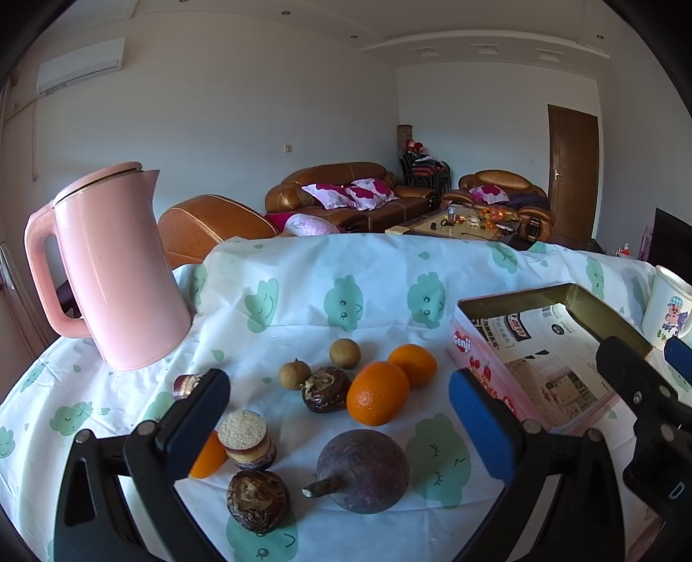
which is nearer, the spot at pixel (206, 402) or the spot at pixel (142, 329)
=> spot at pixel (206, 402)
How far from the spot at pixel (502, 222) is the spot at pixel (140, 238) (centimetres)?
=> 224.8
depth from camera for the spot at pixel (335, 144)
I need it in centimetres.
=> 298.8
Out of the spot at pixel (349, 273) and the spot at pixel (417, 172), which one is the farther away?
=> spot at pixel (417, 172)
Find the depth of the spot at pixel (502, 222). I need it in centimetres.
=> 177.5
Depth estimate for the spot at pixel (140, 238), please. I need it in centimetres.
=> 21.3
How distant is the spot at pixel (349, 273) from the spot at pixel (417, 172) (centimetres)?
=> 396.1
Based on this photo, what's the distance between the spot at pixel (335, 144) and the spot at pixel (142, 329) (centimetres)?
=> 339.3
